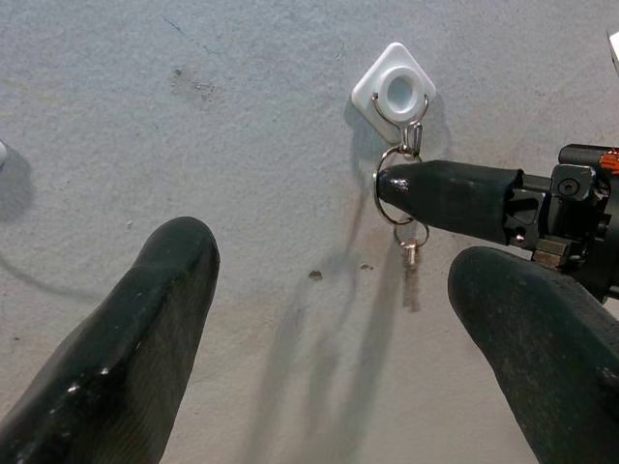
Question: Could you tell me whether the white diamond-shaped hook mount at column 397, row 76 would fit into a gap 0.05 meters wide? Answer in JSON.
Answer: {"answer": true}

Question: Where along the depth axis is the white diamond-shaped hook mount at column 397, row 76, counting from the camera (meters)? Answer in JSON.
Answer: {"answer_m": 0.208}

